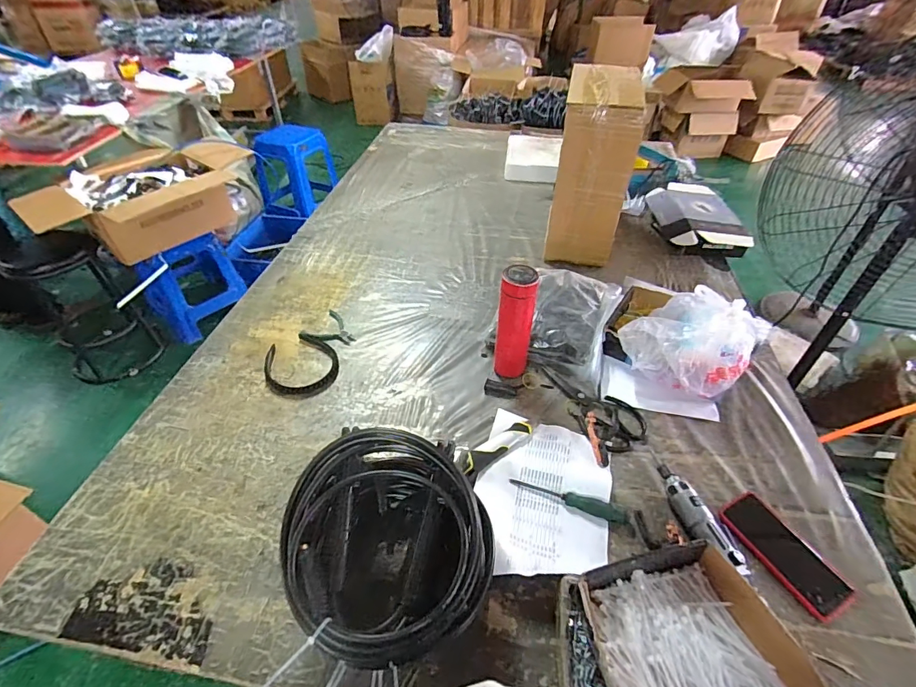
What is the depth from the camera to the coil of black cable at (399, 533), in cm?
53.0
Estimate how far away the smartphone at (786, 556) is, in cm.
65.1
